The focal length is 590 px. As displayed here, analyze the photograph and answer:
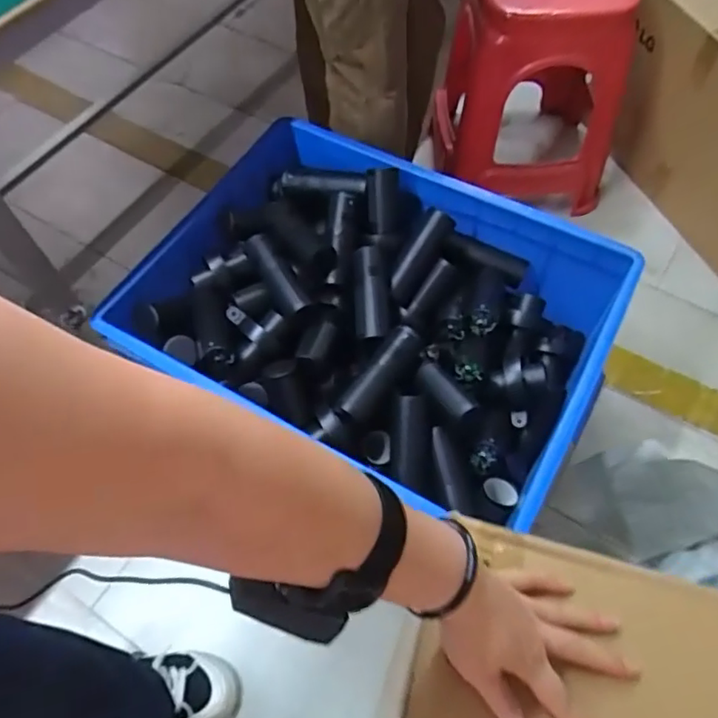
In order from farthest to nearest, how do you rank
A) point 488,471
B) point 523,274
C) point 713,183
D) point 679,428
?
point 713,183 → point 679,428 → point 523,274 → point 488,471

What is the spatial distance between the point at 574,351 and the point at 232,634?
0.750 metres

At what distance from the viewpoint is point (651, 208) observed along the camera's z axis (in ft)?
4.966

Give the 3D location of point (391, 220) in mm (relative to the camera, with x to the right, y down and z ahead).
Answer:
(57, -245, 1044)

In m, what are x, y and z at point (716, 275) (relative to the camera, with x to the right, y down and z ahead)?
(0.866, -0.202, 1.427)

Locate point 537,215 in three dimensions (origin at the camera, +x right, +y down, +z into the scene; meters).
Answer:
(0.306, -0.245, 1.008)

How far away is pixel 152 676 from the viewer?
0.911 m

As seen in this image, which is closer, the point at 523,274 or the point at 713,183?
the point at 523,274

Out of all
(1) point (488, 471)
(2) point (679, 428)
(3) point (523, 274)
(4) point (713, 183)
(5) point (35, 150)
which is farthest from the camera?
(5) point (35, 150)

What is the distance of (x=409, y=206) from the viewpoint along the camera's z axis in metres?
1.062

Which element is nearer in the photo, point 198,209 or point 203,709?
point 203,709

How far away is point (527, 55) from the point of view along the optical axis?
46.93 inches

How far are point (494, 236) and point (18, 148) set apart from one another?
4.497 ft

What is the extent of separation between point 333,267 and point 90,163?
994 mm

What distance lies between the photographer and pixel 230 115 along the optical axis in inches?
66.82

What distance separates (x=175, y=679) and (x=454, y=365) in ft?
2.160

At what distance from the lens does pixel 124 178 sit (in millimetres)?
1588

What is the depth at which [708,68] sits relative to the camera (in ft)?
4.132

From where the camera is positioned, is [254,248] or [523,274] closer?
[254,248]

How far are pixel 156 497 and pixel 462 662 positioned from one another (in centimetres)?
26.4

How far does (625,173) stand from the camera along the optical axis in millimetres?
1558

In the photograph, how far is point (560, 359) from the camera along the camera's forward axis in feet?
3.384
